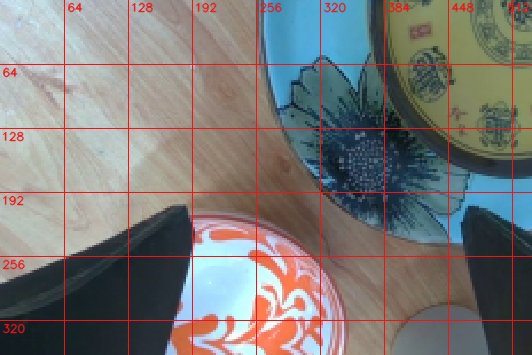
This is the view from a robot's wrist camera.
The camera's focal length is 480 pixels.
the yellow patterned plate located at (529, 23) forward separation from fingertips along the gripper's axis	10 cm
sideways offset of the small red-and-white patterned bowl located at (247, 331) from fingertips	Left: 4 cm
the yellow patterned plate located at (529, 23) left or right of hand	Right
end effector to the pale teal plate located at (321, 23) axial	8 cm
